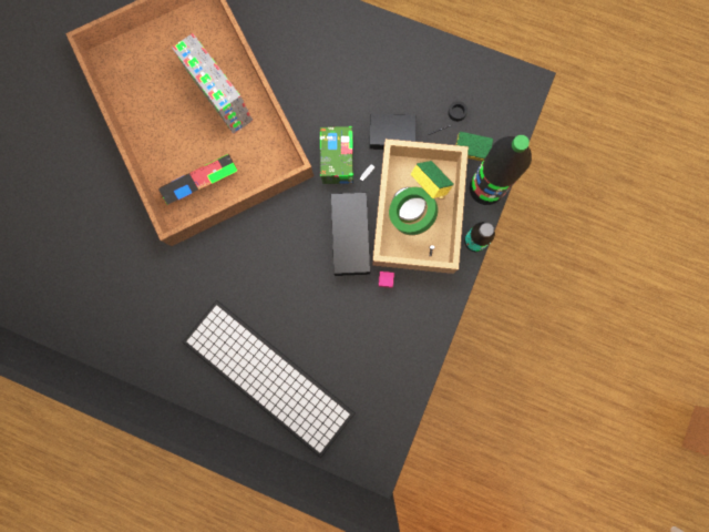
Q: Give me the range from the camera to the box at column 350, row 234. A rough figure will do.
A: 132cm
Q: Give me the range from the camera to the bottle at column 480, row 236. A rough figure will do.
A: 124cm
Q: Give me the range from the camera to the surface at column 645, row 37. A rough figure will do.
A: 235cm
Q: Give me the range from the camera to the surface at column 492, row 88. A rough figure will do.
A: 141cm
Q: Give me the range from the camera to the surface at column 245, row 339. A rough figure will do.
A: 131cm
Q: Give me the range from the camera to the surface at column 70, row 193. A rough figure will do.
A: 139cm
